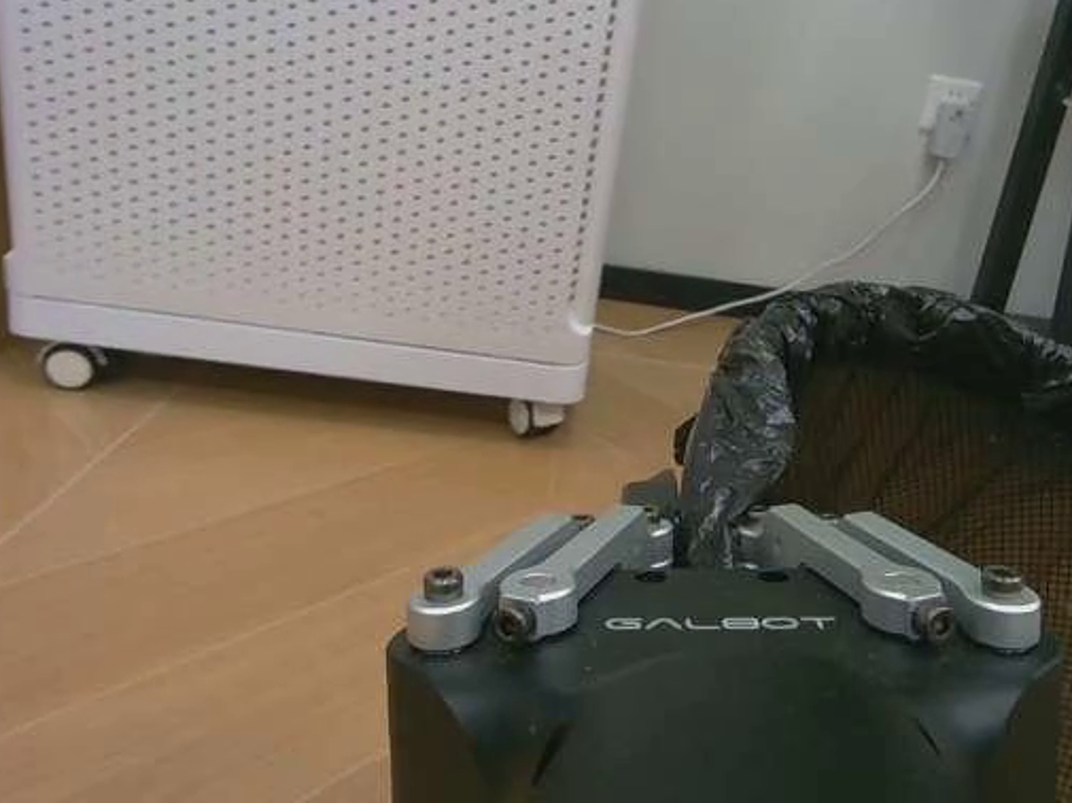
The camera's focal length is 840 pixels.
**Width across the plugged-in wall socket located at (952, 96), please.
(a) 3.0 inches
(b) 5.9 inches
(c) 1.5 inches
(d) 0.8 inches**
a

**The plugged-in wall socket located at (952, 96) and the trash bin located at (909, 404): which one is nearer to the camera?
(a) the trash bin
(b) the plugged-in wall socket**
a

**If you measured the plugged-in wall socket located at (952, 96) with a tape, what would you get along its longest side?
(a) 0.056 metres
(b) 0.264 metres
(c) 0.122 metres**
c

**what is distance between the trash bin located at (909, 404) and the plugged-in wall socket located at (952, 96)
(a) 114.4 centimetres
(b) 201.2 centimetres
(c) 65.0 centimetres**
a

